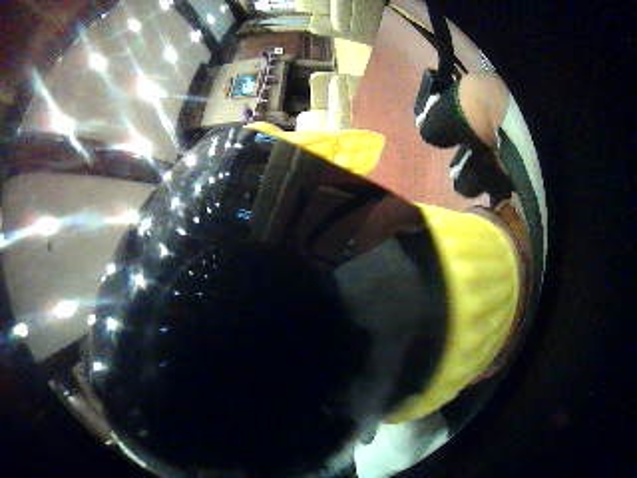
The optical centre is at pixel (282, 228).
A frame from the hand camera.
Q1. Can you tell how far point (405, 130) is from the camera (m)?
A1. 0.235 m

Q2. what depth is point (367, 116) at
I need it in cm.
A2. 45.0 cm

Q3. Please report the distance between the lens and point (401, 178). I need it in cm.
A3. 27.3 cm

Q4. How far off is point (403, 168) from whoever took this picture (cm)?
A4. 26.3 cm

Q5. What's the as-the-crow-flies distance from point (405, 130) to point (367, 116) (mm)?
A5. 307 mm

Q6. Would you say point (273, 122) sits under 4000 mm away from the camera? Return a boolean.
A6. true

